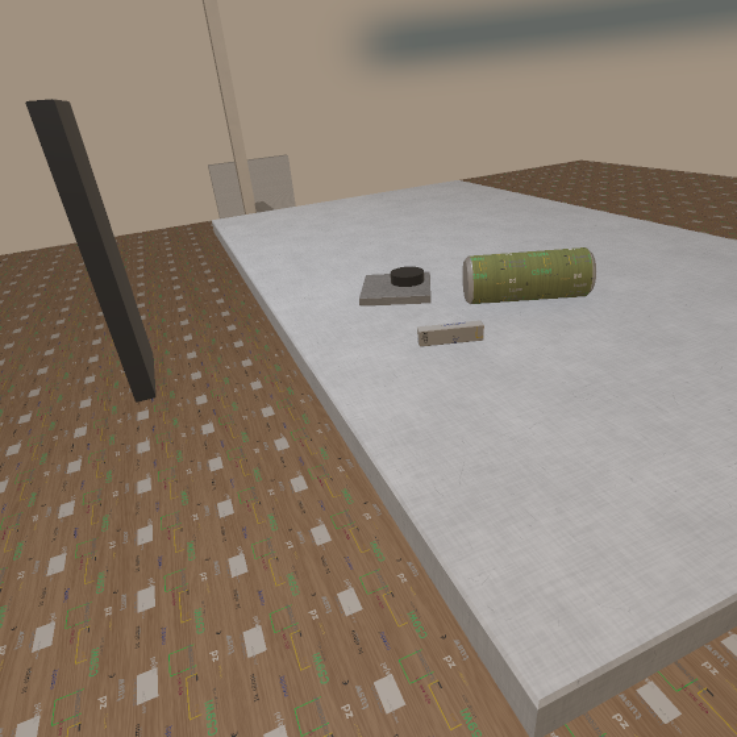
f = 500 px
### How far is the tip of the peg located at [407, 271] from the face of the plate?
~12 millimetres

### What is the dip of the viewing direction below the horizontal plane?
~29°

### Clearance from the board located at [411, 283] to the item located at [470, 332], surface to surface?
~96 millimetres

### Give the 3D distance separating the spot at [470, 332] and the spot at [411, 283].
~147 millimetres

